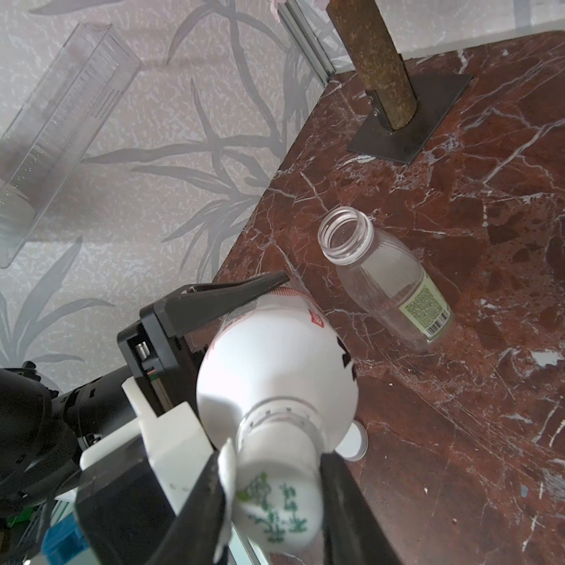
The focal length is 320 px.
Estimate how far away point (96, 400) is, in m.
0.191
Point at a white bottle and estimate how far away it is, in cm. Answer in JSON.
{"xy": [275, 387], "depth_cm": 11.8}
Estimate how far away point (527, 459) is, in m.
0.266
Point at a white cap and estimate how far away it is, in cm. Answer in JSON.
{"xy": [278, 507], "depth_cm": 7.9}
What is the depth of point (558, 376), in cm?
27.4
